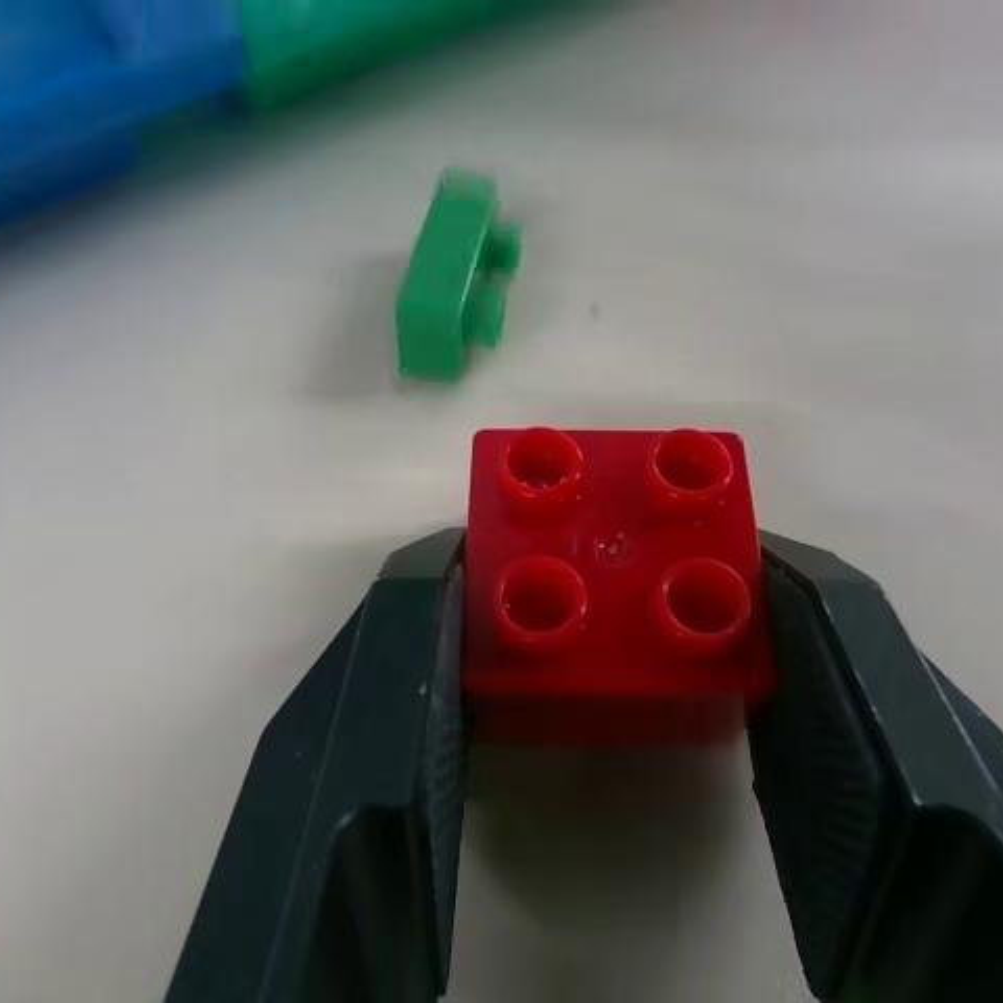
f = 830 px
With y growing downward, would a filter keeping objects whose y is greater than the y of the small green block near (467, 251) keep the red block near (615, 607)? Yes
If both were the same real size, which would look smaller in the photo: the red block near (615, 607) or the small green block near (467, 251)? The small green block
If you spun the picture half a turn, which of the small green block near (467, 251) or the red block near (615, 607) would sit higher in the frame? The red block
